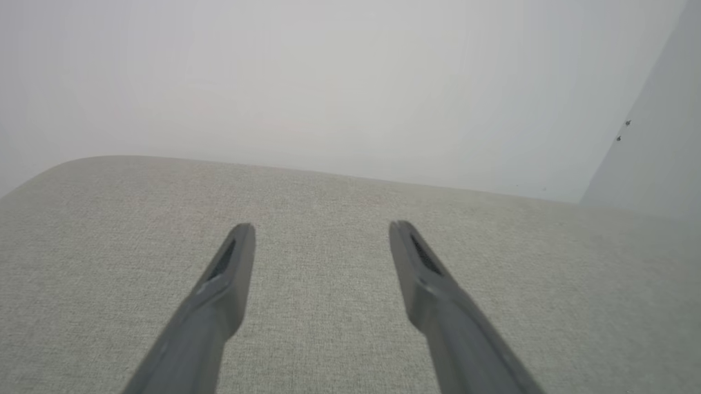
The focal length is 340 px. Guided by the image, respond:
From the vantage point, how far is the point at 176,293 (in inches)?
10.47

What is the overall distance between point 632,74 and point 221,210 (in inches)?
33.86

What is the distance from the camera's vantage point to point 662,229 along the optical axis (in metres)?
0.548

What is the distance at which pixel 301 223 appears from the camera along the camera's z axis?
37.5 centimetres

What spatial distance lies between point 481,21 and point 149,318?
681 millimetres

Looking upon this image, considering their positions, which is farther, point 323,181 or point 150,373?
point 323,181

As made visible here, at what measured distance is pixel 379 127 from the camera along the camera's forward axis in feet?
2.280

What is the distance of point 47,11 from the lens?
0.495m

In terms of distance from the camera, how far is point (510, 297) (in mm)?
327

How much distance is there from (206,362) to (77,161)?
54.6 cm

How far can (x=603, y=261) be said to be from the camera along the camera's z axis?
0.414m

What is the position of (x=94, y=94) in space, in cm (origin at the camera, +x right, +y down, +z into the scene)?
(-46.9, -18.8, 57.5)

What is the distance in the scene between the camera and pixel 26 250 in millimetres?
285

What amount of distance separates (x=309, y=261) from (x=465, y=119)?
532mm

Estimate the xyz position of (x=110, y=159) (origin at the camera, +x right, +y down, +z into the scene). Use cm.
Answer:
(-35.3, -5.5, 47.1)

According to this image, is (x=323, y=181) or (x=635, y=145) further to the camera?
(x=635, y=145)

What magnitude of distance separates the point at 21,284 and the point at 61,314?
2.25 inches

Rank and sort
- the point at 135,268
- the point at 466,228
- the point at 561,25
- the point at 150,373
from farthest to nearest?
the point at 561,25 → the point at 466,228 → the point at 135,268 → the point at 150,373

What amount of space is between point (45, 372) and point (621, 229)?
2.193ft

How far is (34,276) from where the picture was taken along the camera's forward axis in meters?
0.261

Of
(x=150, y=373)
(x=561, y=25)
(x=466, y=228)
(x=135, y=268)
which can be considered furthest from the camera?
(x=561, y=25)

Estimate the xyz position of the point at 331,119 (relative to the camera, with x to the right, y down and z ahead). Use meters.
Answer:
(-0.036, -0.157, 0.671)

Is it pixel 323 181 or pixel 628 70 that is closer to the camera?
pixel 323 181
